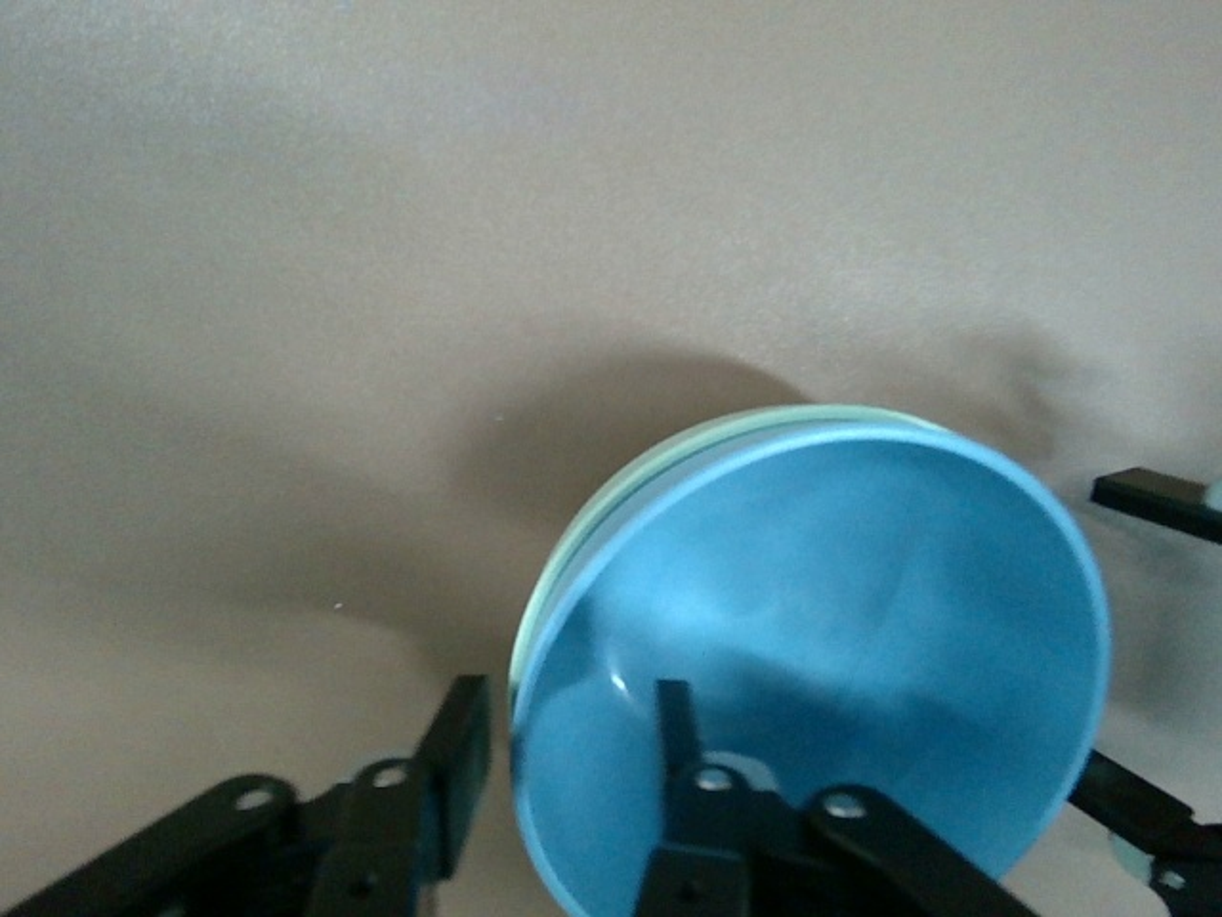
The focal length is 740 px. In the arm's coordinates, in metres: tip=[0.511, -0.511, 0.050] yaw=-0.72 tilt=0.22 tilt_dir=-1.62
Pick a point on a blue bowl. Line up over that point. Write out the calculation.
Blue bowl: at (875, 602)
Where the gripper would land: (566, 712)
Gap right in the image: about 0.084 m
Gap up in the image: about 0.015 m
Image right, in the arm's axes = (cos(yaw), sin(yaw)) = (cos(-0.72), sin(-0.72)) = (0.752, -0.659)
Image up, in the arm's axes = (-sin(yaw), cos(yaw)) = (0.659, 0.752)
Move = gap right * image right + gap up * image up = 0.084 * (0.752, -0.659) + 0.015 * (0.659, 0.752) = (0.073, -0.044) m
Goal = tip + move = (0.511, -0.511) + (0.073, -0.044) = (0.584, -0.555) m
Distance to move = sqrt(0.073^2 + (-0.044)^2) = 0.085 m
Lined up to begin with (within 0.02 m)? 0.085 >= 0.02, so no
